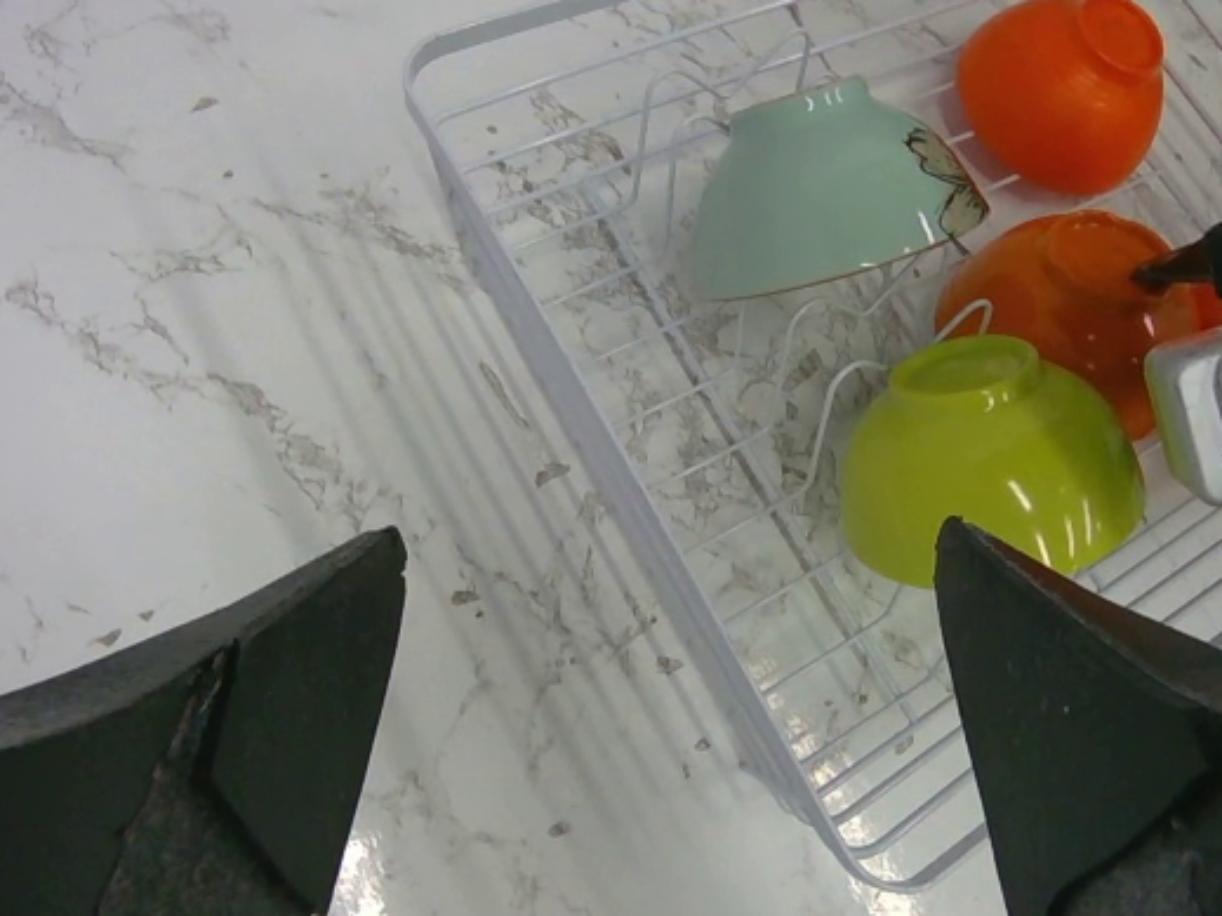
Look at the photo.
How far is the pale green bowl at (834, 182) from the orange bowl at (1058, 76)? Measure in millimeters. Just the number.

195

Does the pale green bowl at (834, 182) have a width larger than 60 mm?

yes

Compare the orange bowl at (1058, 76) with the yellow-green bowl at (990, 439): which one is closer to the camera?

yellow-green bowl

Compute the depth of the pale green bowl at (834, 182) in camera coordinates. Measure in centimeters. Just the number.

32.2

